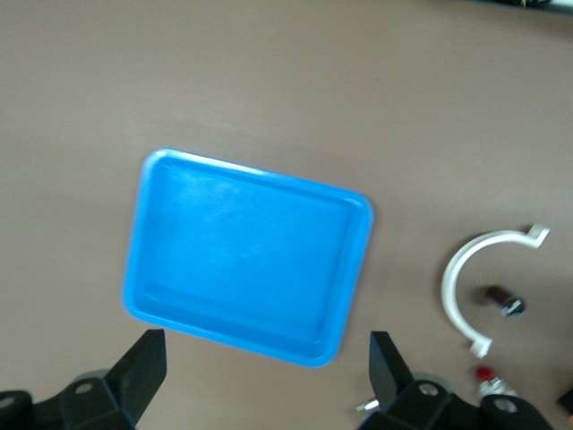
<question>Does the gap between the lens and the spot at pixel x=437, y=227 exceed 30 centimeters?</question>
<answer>Yes.</answer>
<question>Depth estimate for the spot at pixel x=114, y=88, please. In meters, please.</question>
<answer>0.515 meters.</answer>
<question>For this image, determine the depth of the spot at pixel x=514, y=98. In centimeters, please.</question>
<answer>46.6 centimeters.</answer>
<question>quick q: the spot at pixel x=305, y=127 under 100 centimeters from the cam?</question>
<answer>Yes.</answer>
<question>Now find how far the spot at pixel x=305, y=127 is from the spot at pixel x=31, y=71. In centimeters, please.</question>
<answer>42.7 centimeters.</answer>
